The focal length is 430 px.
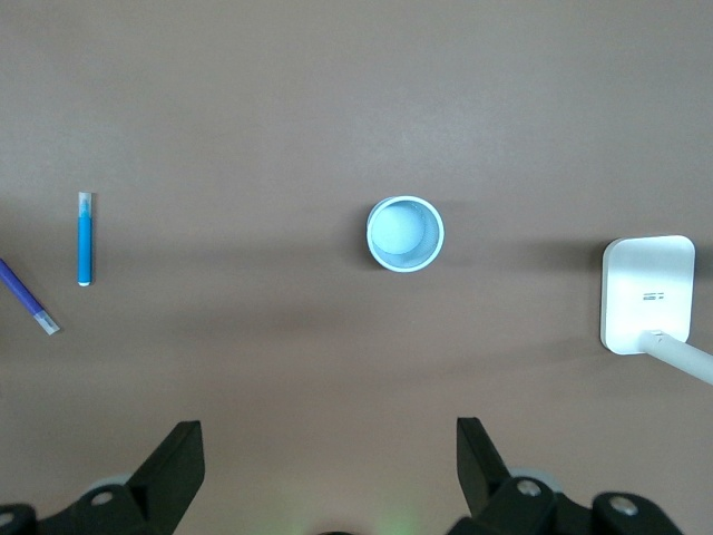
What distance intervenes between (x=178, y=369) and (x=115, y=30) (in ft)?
1.535

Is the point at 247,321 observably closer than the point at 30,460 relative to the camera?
Yes

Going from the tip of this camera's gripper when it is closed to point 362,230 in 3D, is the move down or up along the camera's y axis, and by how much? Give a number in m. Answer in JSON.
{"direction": "up", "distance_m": 0.114}

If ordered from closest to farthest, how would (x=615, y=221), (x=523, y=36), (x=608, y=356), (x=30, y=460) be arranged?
(x=523, y=36)
(x=615, y=221)
(x=608, y=356)
(x=30, y=460)

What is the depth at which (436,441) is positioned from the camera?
2.167ft

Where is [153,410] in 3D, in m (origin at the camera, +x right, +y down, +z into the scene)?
(-0.315, 0.216, 0.654)

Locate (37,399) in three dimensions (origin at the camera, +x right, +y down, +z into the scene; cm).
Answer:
(-49.1, 19.9, 65.1)

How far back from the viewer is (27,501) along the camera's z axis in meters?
0.686

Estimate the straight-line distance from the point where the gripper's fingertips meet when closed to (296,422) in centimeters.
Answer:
52.9

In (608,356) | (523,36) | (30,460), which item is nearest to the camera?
(523,36)

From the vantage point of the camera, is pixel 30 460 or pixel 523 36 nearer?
pixel 523 36

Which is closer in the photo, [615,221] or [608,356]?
[615,221]

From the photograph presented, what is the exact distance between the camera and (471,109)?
1.862 ft

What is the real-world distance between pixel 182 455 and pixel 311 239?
481 millimetres

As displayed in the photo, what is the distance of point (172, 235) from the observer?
1.973ft

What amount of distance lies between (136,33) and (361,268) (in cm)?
42.3

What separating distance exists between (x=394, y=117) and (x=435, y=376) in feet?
1.220

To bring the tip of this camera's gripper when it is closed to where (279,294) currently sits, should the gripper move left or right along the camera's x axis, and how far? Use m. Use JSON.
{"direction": "left", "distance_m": 0.104}

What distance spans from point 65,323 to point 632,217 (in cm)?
82.5

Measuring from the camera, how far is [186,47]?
21.79 inches

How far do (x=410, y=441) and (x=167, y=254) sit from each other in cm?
45.5

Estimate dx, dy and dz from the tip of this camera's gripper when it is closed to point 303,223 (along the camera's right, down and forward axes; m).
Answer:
(-0.066, -0.123, 0.434)

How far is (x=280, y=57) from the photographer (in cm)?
55.6

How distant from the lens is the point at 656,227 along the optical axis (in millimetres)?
595

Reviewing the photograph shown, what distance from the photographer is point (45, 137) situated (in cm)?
57.7

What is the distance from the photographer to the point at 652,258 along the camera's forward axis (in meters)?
0.588

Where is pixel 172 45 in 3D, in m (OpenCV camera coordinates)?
(-0.242, -0.290, 0.553)
